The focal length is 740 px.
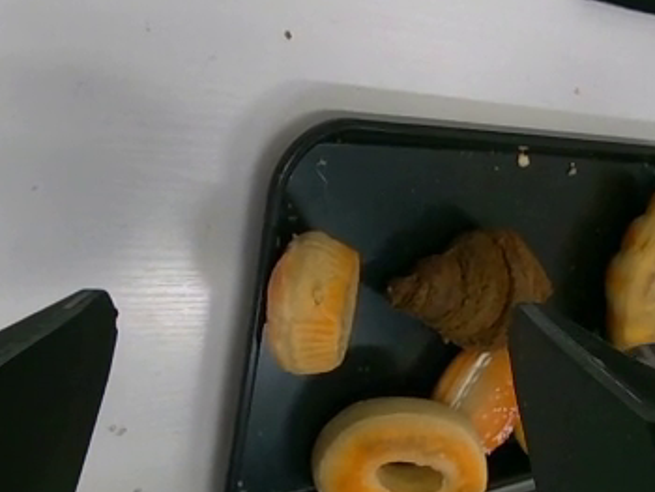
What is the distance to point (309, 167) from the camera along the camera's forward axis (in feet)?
1.16

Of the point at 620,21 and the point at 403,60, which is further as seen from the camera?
the point at 620,21

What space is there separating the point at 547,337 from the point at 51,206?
0.744ft

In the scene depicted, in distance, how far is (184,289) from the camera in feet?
1.12

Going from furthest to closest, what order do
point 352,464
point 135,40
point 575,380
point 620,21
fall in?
point 620,21
point 352,464
point 135,40
point 575,380

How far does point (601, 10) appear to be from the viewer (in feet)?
1.39

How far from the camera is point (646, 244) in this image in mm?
482

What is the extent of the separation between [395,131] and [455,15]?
0.07 m

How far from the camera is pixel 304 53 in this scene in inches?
13.05

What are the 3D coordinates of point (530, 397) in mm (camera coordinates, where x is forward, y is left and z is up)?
(137, -38, -28)

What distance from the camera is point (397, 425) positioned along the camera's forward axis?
395 millimetres

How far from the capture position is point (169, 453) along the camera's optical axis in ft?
1.22

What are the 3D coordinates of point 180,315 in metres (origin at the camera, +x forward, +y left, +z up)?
(0.345, 0.068, -0.032)

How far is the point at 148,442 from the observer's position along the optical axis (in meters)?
0.36

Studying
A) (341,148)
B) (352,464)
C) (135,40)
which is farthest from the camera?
(352,464)

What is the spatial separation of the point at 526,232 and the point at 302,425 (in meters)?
0.18

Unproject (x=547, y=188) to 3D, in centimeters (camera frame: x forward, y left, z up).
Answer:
(45.1, -13.6, 3.6)

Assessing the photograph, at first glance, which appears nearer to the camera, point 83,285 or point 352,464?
point 83,285

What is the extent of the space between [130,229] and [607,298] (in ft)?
1.10

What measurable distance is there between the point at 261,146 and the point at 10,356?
0.24 meters

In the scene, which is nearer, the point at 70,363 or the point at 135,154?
the point at 70,363

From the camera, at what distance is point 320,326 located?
319 millimetres
